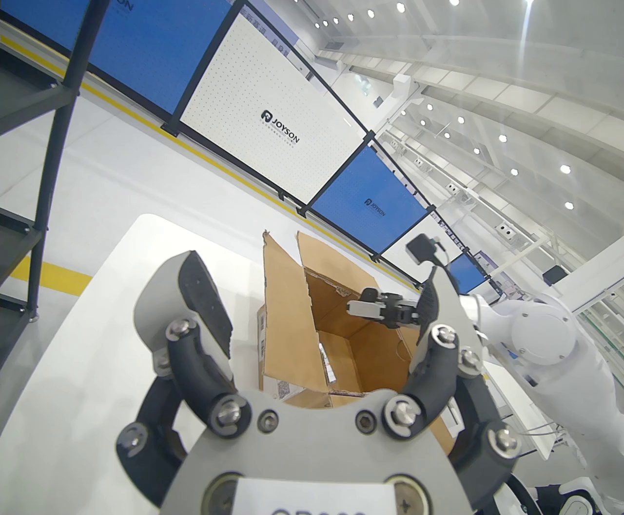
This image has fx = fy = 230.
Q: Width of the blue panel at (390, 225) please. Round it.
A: 91 centimetres
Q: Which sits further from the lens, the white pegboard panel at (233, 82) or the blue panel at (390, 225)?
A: the blue panel
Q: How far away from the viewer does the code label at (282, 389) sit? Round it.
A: 38 centimetres
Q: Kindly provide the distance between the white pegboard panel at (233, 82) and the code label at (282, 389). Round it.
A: 230 centimetres
